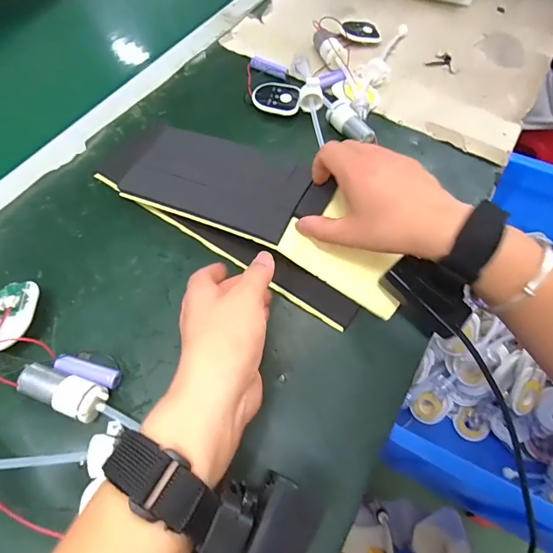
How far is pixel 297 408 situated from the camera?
11.64 inches

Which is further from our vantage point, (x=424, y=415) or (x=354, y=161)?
(x=424, y=415)

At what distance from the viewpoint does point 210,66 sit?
0.473 metres

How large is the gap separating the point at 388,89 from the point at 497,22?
25.6 centimetres

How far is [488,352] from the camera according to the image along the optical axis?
0.425 m

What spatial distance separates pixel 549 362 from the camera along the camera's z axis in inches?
10.22

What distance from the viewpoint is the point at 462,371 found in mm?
469

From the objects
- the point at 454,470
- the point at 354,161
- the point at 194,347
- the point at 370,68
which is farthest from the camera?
the point at 370,68

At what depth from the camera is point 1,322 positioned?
11.37 inches

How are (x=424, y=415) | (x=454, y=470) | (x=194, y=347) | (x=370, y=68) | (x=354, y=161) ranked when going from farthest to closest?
(x=424, y=415) > (x=370, y=68) > (x=454, y=470) > (x=354, y=161) > (x=194, y=347)

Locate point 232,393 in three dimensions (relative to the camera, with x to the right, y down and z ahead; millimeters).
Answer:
(-23, 61, 191)

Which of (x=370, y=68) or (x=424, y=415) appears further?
(x=424, y=415)

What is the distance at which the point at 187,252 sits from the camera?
0.354 m

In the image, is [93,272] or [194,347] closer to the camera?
[194,347]

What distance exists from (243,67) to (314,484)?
18.66 inches

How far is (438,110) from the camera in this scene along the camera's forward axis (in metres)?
0.461

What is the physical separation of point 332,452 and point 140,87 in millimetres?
458

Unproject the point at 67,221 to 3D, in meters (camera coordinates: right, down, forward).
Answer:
(-0.204, -0.054, 0.360)

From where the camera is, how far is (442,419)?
21.20 inches

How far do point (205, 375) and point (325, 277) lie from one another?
0.542ft

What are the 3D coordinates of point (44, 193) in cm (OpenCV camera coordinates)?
(-23.1, -8.2, 36.7)

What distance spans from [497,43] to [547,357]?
48.9cm

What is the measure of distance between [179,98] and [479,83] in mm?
387
